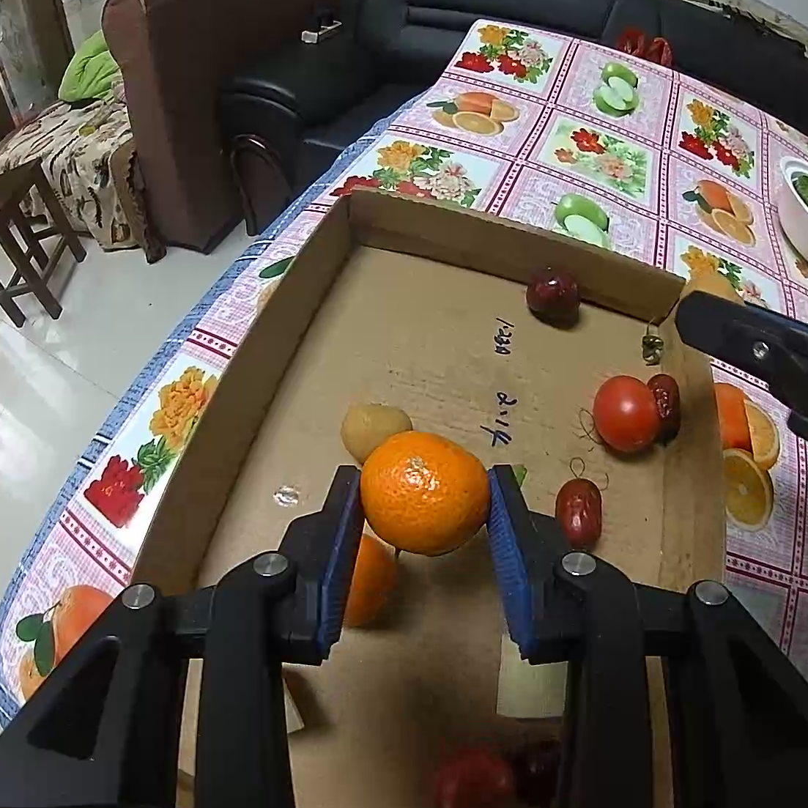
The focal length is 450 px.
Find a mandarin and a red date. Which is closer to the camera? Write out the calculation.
Mandarin: pixel (424, 502), depth ≈ 10.1 cm
Red date: pixel (579, 512), depth ≈ 16.3 cm
Comparison: 10.1 < 16.3
Answer: mandarin
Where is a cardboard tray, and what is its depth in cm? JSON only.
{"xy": [329, 270], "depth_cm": 23.8}
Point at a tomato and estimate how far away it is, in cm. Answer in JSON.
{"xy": [625, 413], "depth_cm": 18.1}
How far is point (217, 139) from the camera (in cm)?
112.7
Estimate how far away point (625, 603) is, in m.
0.07
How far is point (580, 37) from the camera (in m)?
1.05
